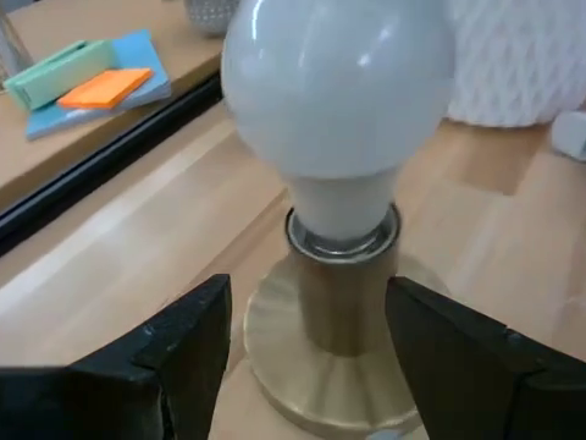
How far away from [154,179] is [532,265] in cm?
26.1

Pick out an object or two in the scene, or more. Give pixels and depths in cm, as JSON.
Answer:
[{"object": "brass socket", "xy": [330, 320], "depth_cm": 15.7}]

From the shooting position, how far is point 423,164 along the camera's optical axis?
0.282 m

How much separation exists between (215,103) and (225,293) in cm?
33.2

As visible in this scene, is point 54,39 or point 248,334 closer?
point 248,334

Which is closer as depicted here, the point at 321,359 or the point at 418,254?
the point at 321,359

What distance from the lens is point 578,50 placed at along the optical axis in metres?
0.254

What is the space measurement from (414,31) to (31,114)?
448 mm

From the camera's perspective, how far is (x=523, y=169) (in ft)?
0.872

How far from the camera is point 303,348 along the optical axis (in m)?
0.180

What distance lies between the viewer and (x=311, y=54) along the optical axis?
0.083 metres

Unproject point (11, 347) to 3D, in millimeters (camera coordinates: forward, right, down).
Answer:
(209, -160, 72)

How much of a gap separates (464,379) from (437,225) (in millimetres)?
177

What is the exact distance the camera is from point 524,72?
26.1 cm

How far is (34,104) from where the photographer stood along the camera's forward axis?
399 millimetres

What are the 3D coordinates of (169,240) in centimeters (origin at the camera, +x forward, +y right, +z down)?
(25.7, -8.3, 1.3)

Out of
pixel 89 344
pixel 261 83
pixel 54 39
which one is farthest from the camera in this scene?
pixel 54 39

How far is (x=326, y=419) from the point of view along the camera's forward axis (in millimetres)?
158
